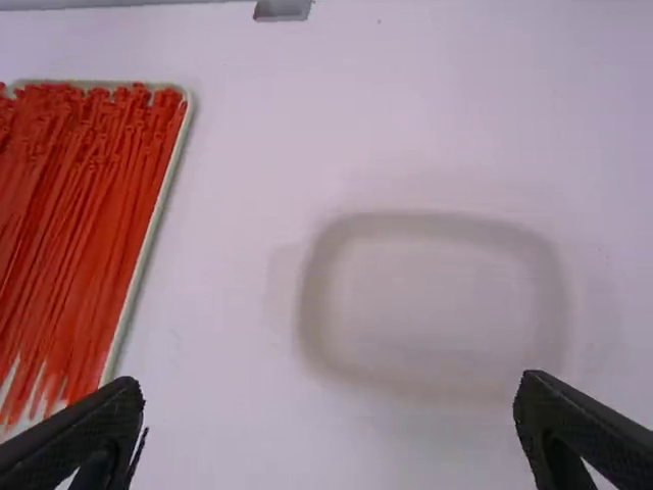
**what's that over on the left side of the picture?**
it's a pale tray holding a bunch of long, thin red strips.

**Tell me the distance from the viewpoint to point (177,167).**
400 millimetres, roughly.

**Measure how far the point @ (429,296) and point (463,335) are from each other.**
About 38 millimetres.

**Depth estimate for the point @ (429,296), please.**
313 millimetres.

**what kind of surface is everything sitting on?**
a plain white flat surface

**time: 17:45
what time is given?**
17:45

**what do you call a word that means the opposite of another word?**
an antonym

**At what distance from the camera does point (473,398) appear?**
284 millimetres or so.

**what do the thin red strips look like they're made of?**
plastic, by the look of it

